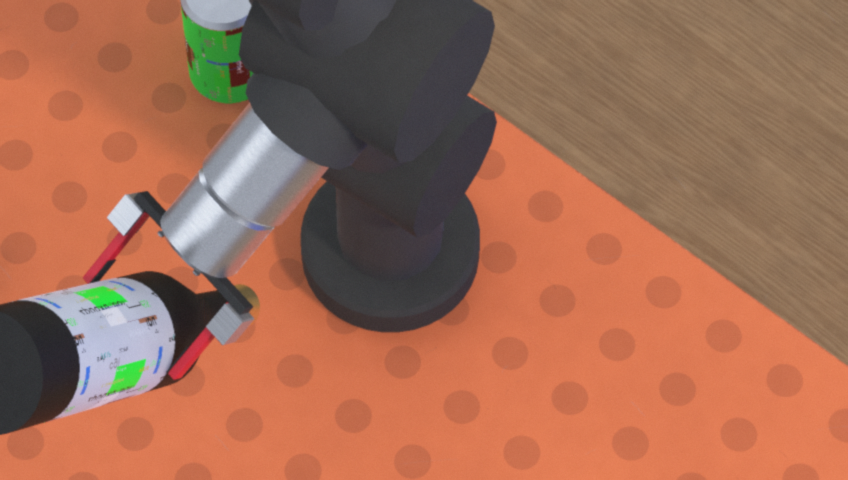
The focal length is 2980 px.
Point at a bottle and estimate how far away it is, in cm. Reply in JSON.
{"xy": [97, 344], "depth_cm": 180.7}
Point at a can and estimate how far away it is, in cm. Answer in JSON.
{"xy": [216, 48], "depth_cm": 230.9}
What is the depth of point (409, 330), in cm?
229.6
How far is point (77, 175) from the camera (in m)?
2.360
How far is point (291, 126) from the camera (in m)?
1.788
